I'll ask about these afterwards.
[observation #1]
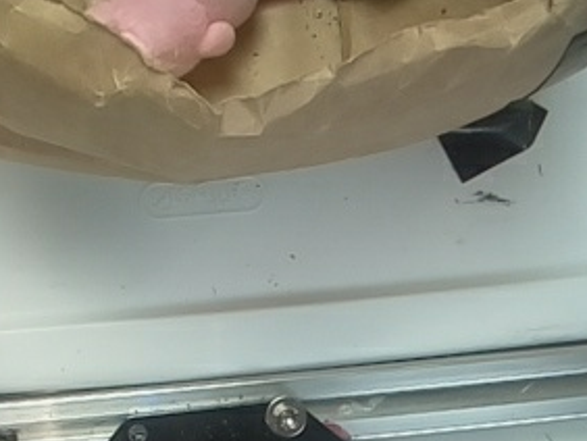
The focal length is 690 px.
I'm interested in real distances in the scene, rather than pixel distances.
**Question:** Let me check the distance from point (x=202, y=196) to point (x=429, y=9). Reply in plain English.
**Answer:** The distance is about 10.8 cm.

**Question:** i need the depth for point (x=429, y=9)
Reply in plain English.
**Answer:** About 28.1 cm from the camera.

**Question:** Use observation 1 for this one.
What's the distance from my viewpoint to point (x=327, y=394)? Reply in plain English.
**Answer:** Approximately 26.6 cm.

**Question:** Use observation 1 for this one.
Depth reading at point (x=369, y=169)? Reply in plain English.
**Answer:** Looks like 28.2 cm.

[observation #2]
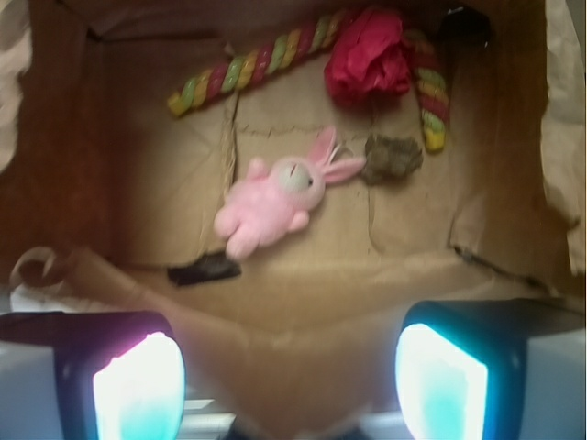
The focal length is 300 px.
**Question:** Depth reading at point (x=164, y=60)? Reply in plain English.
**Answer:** It's roughly 20.1 cm from the lens.

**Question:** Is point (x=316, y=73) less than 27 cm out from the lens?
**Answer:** Yes

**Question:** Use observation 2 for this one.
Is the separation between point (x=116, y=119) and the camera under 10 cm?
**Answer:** No

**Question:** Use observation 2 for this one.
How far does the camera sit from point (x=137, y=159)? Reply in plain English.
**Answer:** Estimated at 20.8 cm.

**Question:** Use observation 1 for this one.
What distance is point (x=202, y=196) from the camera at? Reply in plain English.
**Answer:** Maybe 26.8 cm.

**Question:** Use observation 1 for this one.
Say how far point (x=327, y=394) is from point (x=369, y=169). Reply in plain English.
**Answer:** The distance is about 8.8 cm.

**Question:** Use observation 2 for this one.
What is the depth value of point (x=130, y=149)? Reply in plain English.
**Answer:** Close to 20.7 cm.

